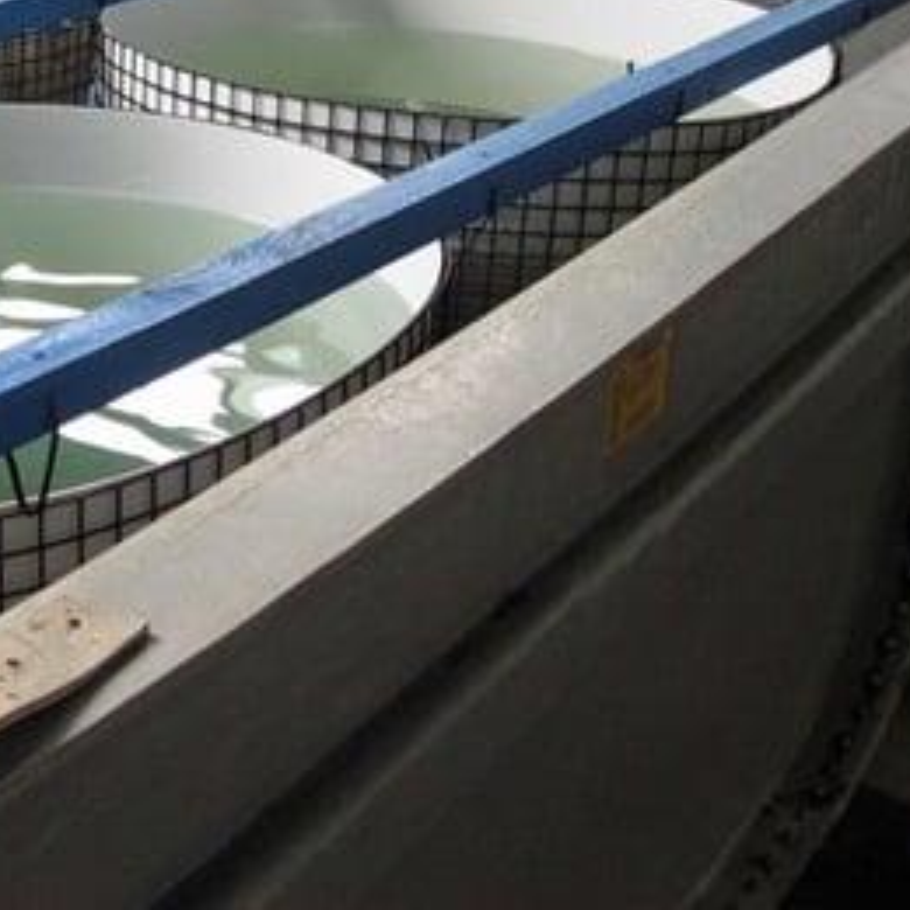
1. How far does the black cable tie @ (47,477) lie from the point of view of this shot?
Its depth is about 2.25 m.
